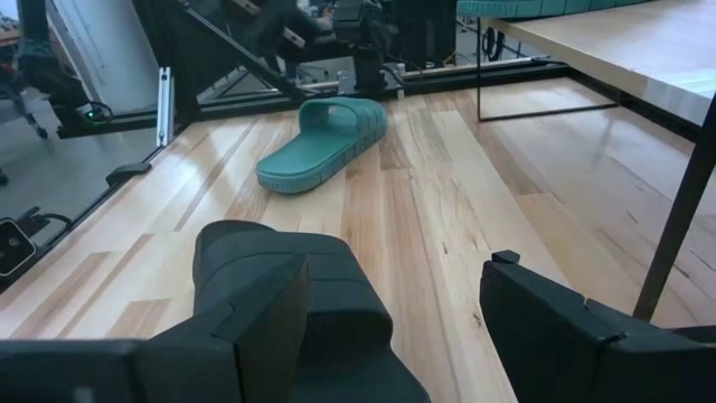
Please determine whether pixel <341, 20> is closer to the camera than pixel <46, 271>. True or false?
Answer:
false
Guess how far pixel <275, 244> is from the lens. (in centimeters)
Answer:
around 20.2 cm
Who is nearer to the camera, pixel <219, 288> or pixel <270, 335>?
Answer:
pixel <270, 335>
What's the as-the-crow-flies distance from pixel <219, 288> to pixel <669, 296>? (in centimeters)
Answer:
around 29.2 cm
i need the depth for pixel <189, 310>
(in centimeters)
Answer:
around 29.1 cm
Depth to pixel <669, 296>, please. (in centimeters)
Answer:
around 24.8 cm
